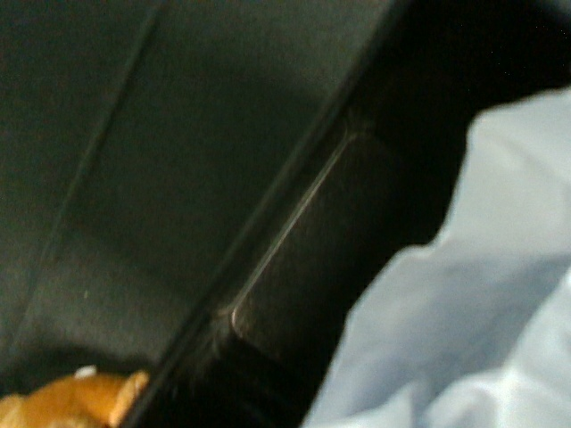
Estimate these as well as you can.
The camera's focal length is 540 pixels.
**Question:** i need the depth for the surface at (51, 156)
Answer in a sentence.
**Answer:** It's roughly 0.213 m from the lens.

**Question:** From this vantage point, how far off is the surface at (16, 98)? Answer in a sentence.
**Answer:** It's 0.213 m away.

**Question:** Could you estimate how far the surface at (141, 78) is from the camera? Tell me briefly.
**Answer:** 0.211 m, roughly.

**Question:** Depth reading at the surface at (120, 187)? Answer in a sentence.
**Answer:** That's 0.212 m.

